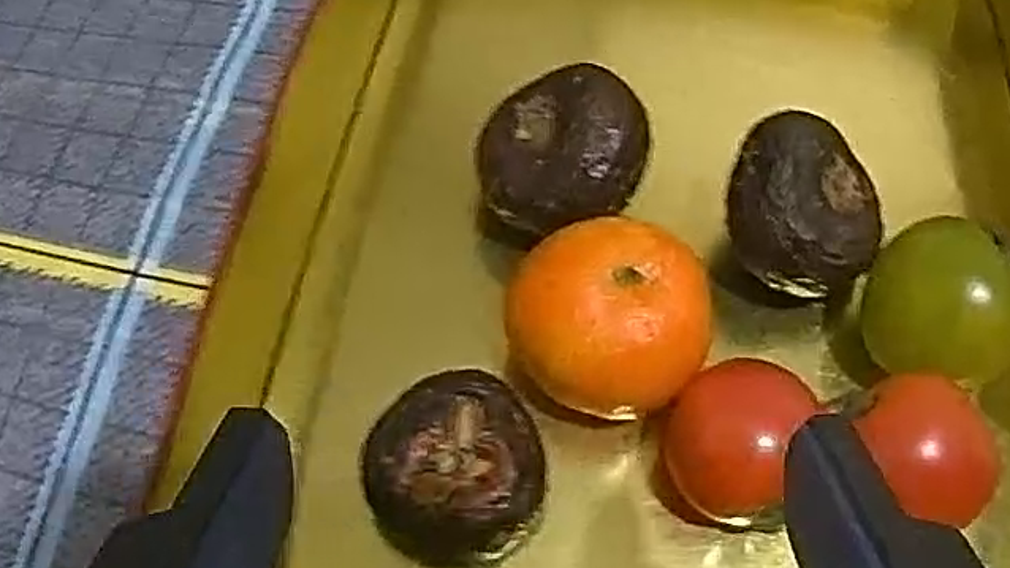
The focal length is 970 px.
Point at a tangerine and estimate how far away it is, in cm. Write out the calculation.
Position in the image: (603, 304)
Opposite edges: (504, 317), (711, 317)
Size in the image = 711 - 504 = 207 px
Actual size ≈ 3.9 cm
Depth = focal length × actual size / size in the image = 970 × 3.9 / 207 = 18.3 cm
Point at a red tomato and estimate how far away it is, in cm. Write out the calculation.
Position in the image: (727, 432)
Opposite edges: (701, 513), (762, 361)
Size in the image = √((762 - 701)² + (513 - 361)²) = 164 px
Actual size ≈ 3.0 cm
Depth = focal length × actual size / size in the image = 970 × 3.0 / 164 = 17.7 cm
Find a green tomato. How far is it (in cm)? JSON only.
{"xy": [945, 298], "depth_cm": 18.1}
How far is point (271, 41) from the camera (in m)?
0.26
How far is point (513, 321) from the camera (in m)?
0.18
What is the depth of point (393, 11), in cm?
25.8
